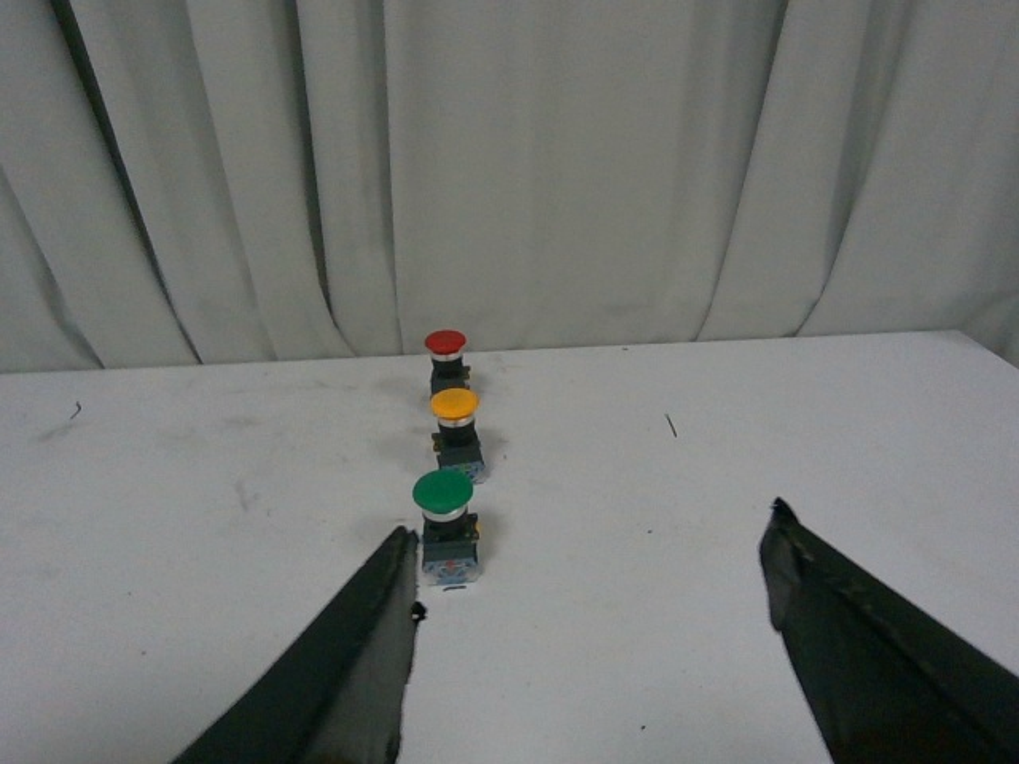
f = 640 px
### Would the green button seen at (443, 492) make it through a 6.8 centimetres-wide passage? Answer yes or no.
Yes

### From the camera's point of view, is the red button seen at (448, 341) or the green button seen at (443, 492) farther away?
The red button

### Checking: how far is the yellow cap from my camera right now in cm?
48.6 centimetres

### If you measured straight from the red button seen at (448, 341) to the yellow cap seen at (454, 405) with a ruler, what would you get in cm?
11.3 centimetres

